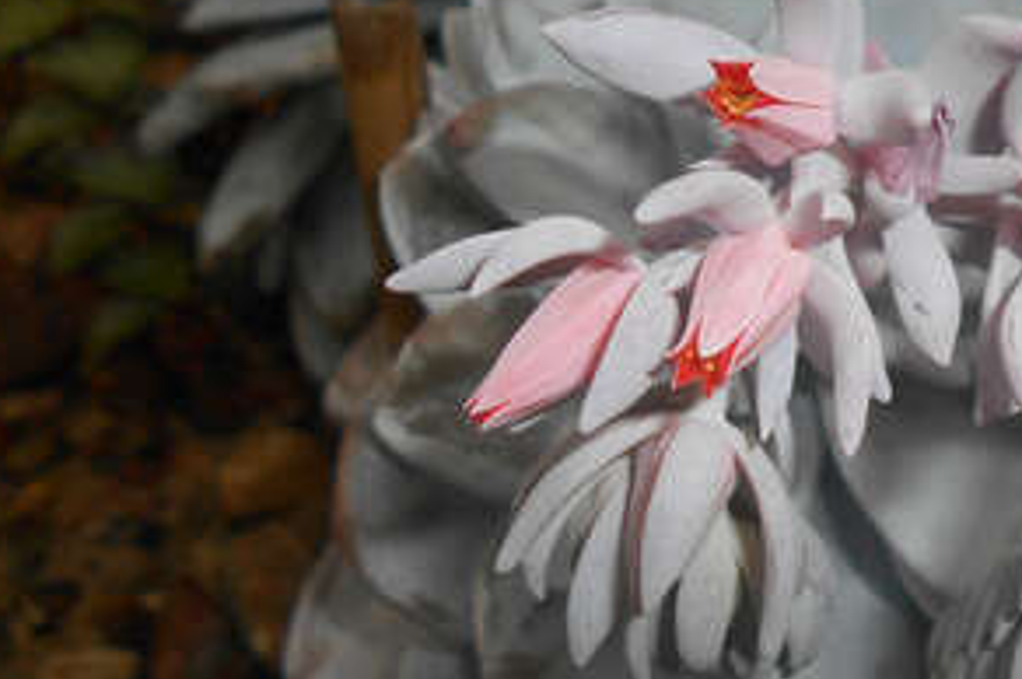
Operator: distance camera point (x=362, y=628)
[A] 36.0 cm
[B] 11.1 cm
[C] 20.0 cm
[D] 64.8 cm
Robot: A
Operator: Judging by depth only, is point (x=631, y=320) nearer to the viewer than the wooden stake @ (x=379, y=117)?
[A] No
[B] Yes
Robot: B
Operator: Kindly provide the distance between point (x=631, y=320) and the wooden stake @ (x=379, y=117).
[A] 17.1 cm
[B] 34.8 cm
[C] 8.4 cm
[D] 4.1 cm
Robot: C
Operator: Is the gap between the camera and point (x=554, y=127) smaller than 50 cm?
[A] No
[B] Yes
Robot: B
